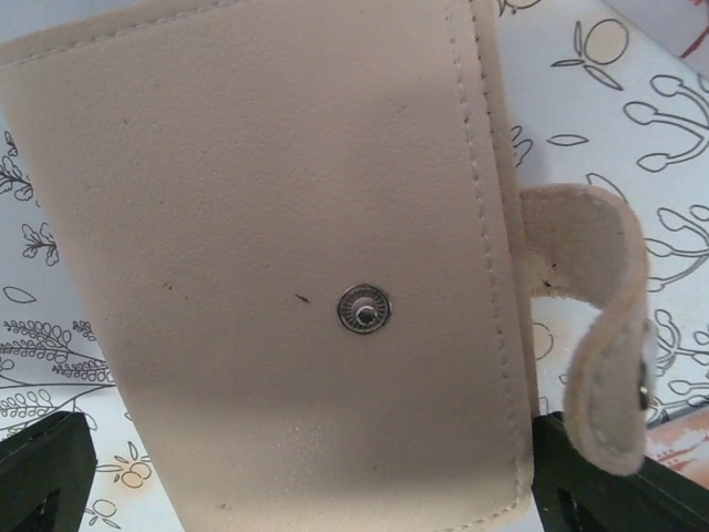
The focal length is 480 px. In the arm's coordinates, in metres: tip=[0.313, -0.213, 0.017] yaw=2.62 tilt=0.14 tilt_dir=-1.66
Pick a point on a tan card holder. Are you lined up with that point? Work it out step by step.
Tan card holder: pixel (263, 139)
Going straight down, the gripper lands at: (311, 438)
Gap right in the picture ≈ -0.006 m
Gap up in the picture ≈ 0.058 m
Picture right, in the arm's axes = (cos(yaw), sin(yaw)) = (cos(2.62), sin(2.62)) = (-0.867, 0.498)
Picture up, in the arm's axes = (-sin(yaw), cos(yaw)) = (-0.498, -0.867)
Move = gap right × picture right + gap up × picture up = -0.006 × (-0.867, 0.498) + 0.058 × (-0.498, -0.867) = (-0.024, -0.053) m
Goal = tip + move = (0.313, -0.213) + (-0.024, -0.053) = (0.289, -0.266) m
Distance to move = √((-0.024)² + (-0.053)²) = 0.058 m
Lined up (within 0.02 m)? 0.058 ≥ 0.02, so no
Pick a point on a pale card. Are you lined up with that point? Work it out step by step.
Pale card: pixel (689, 27)
Going straight down, the gripper lands at: (311, 438)
Gap right in the picture ≈ 0.060 m
Gap up in the picture ≈ 0.074 m
Picture right, in the arm's axes = (cos(yaw), sin(yaw)) = (cos(2.62), sin(2.62)) = (-0.867, 0.498)
Picture up, in the arm's axes = (-sin(yaw), cos(yaw)) = (-0.498, -0.867)
Move = gap right × picture right + gap up × picture up = 0.060 × (-0.867, 0.498) + 0.074 × (-0.498, -0.867) = (-0.089, -0.034) m
Goal = tip + move = (0.313, -0.213) + (-0.089, -0.034) = (0.224, -0.247) m
Distance to move = √((-0.089)² + (-0.034)²) = 0.095 m
Lined up (within 0.02 m)? 0.095 ≥ 0.02, so no
